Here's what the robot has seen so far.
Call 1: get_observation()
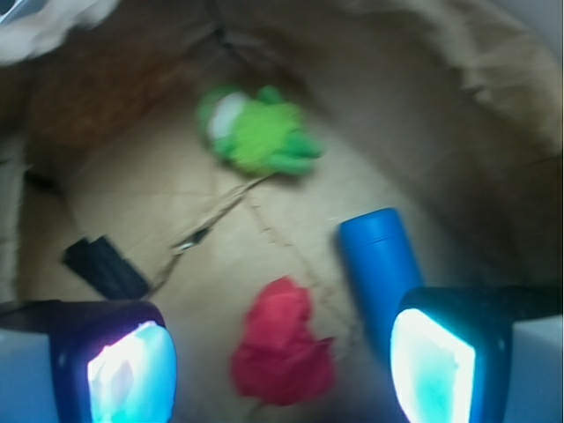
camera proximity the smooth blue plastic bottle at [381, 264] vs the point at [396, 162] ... the smooth blue plastic bottle at [381, 264]
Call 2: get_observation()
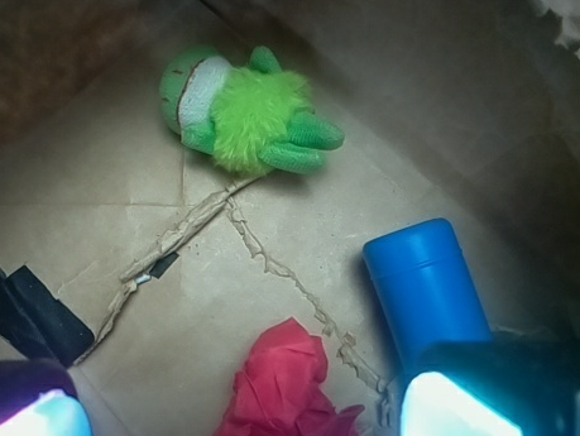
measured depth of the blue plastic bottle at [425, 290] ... 14.9 cm
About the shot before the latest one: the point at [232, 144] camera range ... 16.1 cm
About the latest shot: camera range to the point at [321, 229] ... 18.3 cm
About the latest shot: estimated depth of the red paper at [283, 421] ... 12.2 cm
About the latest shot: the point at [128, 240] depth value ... 17.1 cm
